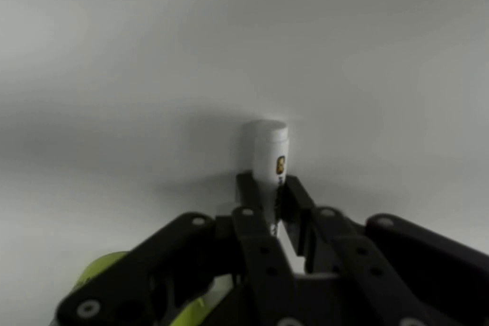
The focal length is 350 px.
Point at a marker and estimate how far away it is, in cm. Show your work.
Position in the image: (271, 145)
Opposite edges: (253, 176), (285, 179)
Apparent size = √((285 - 253)² + (179 - 176)²) = 32 px
Physical size ≈ 1.5 cm
Depth = focal length × physical size / apparent size = 350 × 1.5 / 32 = 16.4 cm
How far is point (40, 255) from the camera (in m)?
0.22
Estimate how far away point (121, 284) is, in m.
0.09
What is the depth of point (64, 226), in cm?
20.4
